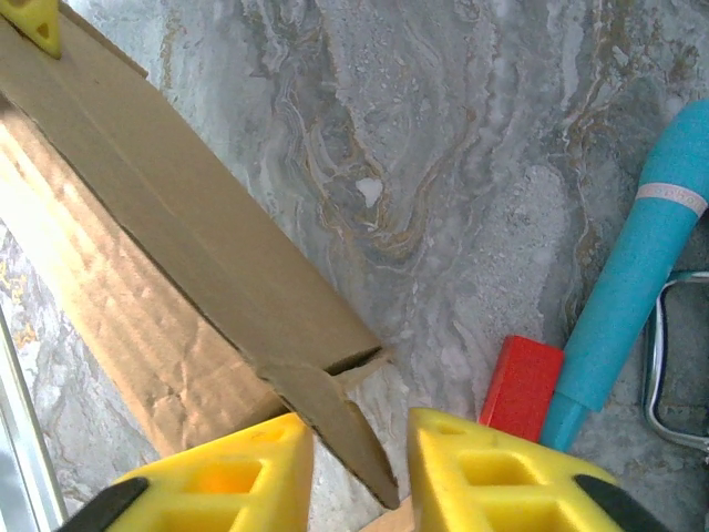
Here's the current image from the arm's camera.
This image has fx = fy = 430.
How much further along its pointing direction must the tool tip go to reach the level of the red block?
13.4 cm
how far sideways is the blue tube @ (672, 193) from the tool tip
18.7 cm to the right
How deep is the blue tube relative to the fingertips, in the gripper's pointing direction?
17.7 cm
